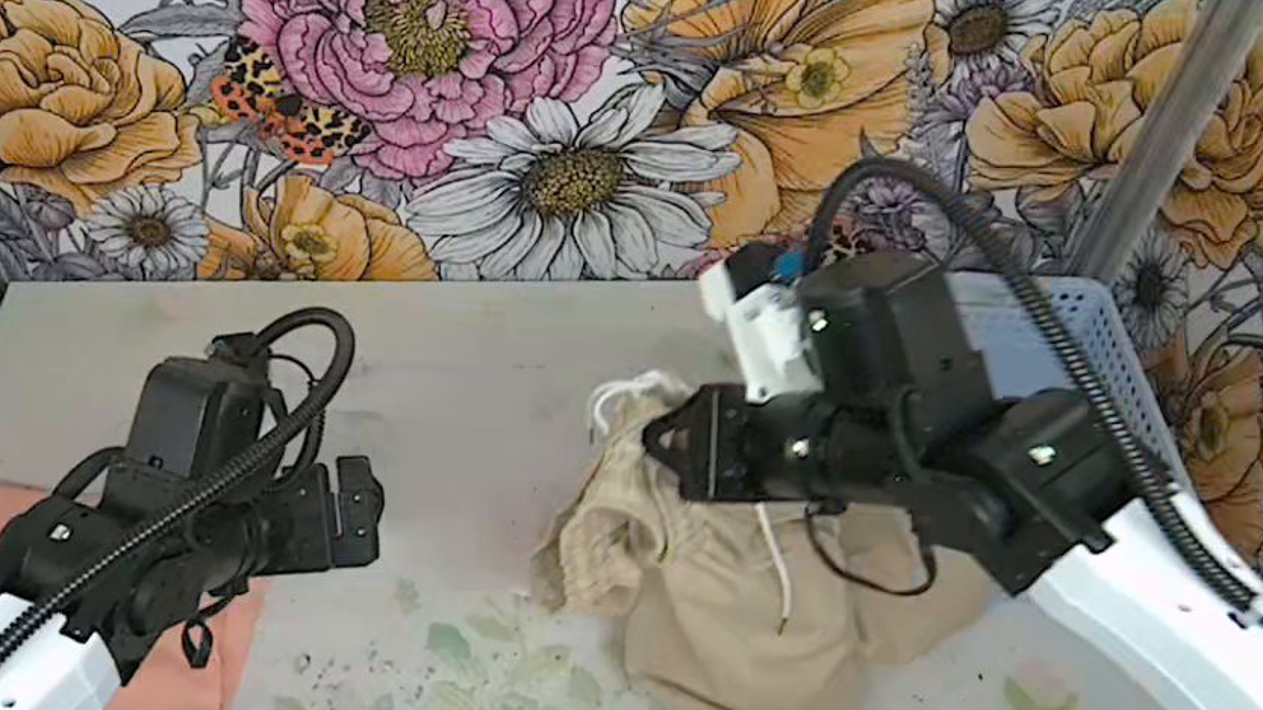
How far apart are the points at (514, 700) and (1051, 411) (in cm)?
54.6
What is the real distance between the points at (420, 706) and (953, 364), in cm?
55.9
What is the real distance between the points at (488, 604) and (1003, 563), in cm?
54.9
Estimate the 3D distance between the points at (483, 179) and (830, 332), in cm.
67.1
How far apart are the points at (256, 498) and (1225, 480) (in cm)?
88.7
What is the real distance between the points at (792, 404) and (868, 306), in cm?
10.1
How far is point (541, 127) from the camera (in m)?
1.12
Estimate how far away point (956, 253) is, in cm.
125.8
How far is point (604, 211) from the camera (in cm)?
120.3
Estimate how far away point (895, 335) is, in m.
0.52
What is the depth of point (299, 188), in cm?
117.5
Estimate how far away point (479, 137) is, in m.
1.12
